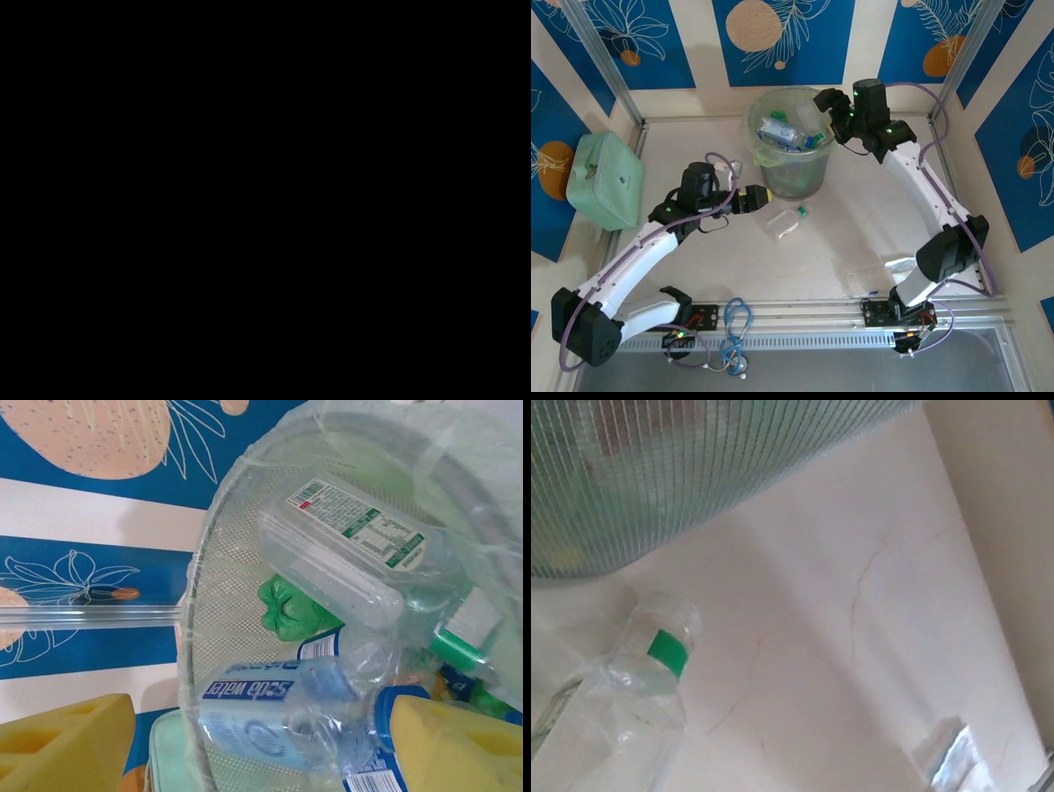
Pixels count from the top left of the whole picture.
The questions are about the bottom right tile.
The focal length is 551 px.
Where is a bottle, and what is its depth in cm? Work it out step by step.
Pixel: (619, 758)
Endpoints: (551, 701), (666, 767)
Size in pixels = sqrt((666 - 551)**2 + (767 - 701)**2) = 133 px
Physical size ~ 6.2 cm
Depth = focal length * physical size / size in pixels = 551 * 6.2 / 133 = 25.7 cm
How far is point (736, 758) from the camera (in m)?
0.36
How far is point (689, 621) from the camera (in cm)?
31.1
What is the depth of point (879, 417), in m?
0.18
